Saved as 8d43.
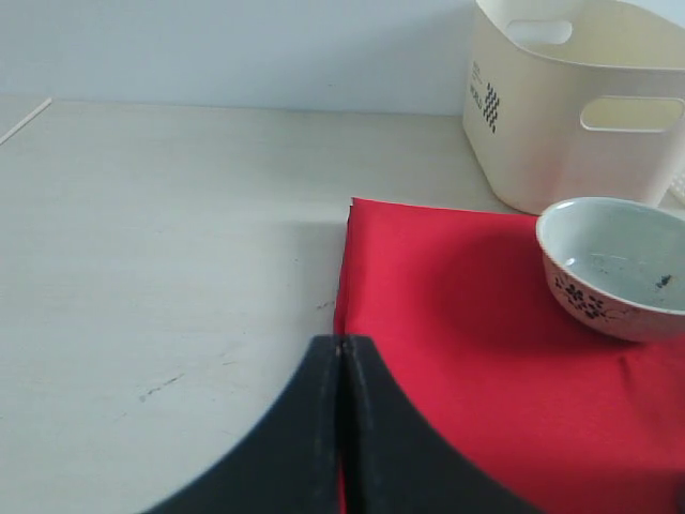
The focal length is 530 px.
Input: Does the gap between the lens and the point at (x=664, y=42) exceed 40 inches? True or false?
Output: False
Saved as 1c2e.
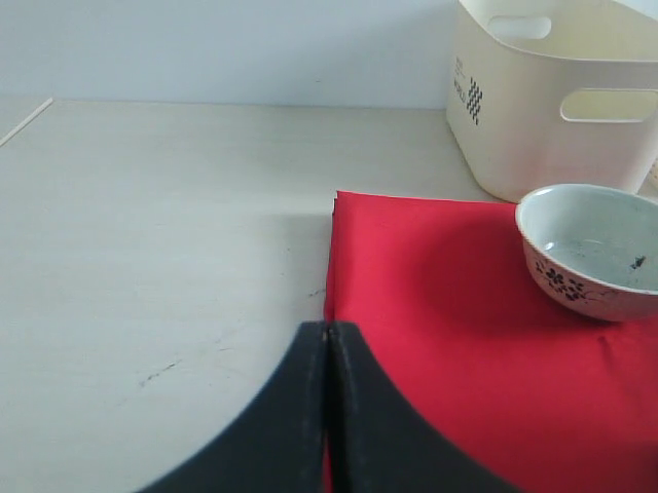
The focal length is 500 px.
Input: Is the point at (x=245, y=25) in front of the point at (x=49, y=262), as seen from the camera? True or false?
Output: False
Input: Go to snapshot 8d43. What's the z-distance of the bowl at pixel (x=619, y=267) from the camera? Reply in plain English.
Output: 14.7 inches from the camera.
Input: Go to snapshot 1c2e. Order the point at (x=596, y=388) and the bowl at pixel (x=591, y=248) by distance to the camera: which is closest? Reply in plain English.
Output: The point at (x=596, y=388) is the nearer one.
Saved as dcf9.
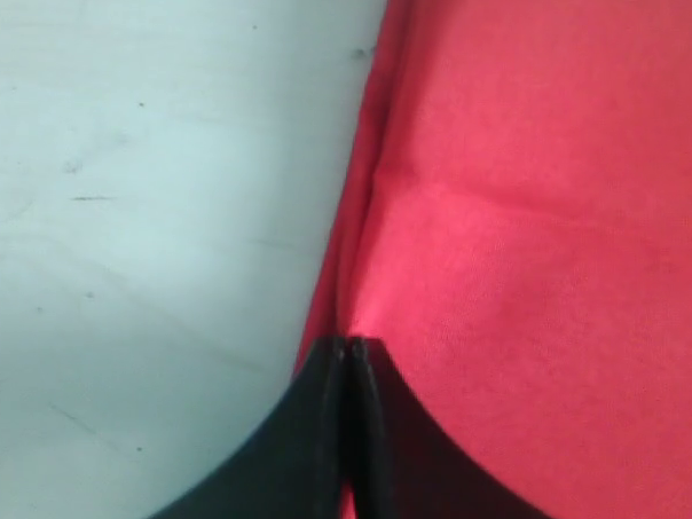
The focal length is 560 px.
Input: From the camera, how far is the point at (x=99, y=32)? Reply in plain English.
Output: Roughly 5.6 inches from the viewpoint.
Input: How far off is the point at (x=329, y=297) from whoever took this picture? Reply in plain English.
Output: Depth: 5.4 inches.
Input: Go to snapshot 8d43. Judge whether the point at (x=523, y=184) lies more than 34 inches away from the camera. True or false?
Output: False
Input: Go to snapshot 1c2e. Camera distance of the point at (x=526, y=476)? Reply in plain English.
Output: I'd estimate 9.9 inches.
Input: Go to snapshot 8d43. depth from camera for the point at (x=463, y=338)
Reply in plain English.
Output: Its depth is about 13.1 inches.
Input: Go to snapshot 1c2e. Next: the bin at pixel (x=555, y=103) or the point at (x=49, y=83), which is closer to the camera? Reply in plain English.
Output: Closer: the bin at pixel (x=555, y=103)
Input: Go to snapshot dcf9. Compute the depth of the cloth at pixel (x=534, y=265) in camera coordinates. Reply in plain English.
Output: Depth: 5.4 inches.
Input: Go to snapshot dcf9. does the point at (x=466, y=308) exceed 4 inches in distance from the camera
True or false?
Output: True
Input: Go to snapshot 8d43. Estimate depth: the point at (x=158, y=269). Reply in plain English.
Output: Looks like 15.7 inches.
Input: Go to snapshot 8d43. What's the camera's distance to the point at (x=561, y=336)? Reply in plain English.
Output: 13.2 inches, roughly.
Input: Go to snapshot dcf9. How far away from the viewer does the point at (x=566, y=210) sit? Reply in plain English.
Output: It's roughly 5.5 inches from the lens.
